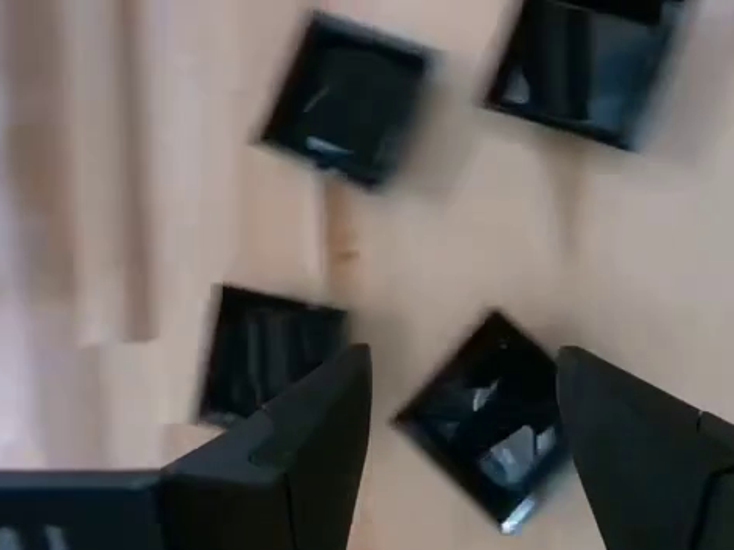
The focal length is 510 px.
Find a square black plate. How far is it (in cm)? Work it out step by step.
Location: (488, 415)
Edge pixels: (442, 366), (552, 467)
Size in pixels = √((552 - 442)² + (467 - 366)²) = 149 px
True size ≈ 5.7 cm
Distance from the camera = focal length · true size / size in pixels = 510 · 5.7 / 149 = 19.5 cm
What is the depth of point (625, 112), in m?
0.189
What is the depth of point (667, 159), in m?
0.198
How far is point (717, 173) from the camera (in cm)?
19.4
